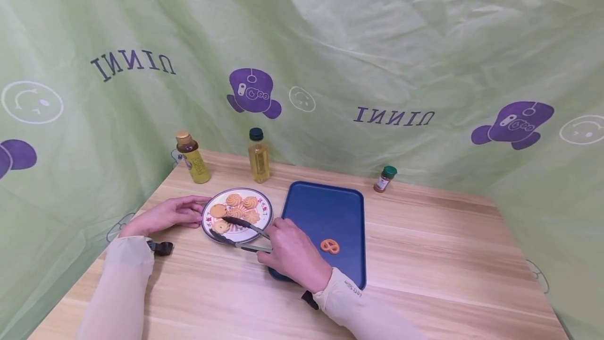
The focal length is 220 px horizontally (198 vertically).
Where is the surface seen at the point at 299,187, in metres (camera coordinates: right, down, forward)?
(-0.009, 0.057, 0.648)

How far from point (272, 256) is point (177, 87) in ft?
1.694

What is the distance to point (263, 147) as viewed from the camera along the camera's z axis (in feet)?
1.948

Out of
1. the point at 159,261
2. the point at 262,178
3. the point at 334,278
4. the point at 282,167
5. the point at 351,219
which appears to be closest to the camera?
the point at 334,278

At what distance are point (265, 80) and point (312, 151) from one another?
0.255 meters

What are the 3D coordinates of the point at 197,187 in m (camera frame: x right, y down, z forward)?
(-0.315, 0.057, 0.659)

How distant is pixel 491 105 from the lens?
0.489 metres

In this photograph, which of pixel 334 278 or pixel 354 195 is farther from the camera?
pixel 354 195

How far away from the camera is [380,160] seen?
0.649 metres

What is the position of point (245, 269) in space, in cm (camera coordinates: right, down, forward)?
(-13.0, 24.8, 49.6)

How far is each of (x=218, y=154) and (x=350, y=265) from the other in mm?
558

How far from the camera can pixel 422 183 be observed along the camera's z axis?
2.283ft

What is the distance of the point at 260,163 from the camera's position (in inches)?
24.26

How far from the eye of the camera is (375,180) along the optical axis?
720 mm

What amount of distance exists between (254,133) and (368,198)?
1.267 feet

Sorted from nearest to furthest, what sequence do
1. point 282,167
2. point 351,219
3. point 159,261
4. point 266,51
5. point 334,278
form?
1. point 334,278
2. point 266,51
3. point 159,261
4. point 351,219
5. point 282,167

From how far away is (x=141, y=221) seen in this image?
1.514 feet

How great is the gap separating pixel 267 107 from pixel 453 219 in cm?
61.8

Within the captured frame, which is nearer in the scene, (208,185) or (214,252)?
(214,252)

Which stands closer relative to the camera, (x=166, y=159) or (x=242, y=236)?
(x=242, y=236)

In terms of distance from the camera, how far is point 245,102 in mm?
533

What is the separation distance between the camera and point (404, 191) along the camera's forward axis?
68.2cm

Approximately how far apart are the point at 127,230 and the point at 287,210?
350mm
